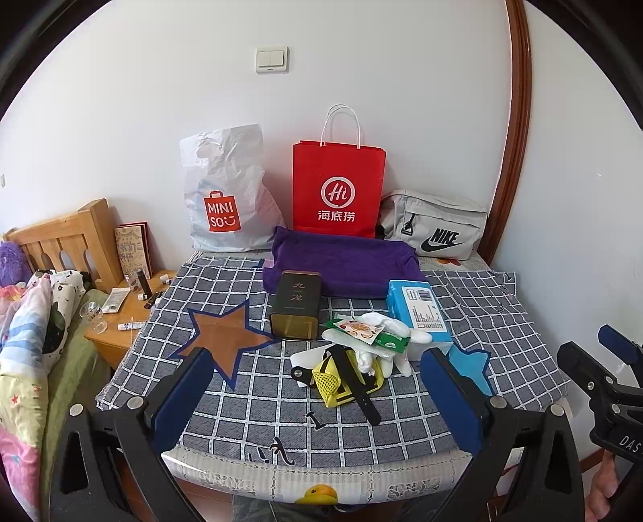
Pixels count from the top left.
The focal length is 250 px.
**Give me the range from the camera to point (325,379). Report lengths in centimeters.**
Maybe 31 cm.

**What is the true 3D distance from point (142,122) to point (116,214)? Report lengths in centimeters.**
roughly 37 cm

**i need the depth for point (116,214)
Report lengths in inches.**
Approximately 27 in.

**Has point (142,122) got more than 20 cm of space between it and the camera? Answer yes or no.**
yes

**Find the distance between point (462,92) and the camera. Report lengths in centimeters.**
Depth: 50 cm.

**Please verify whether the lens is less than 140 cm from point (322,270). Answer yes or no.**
yes

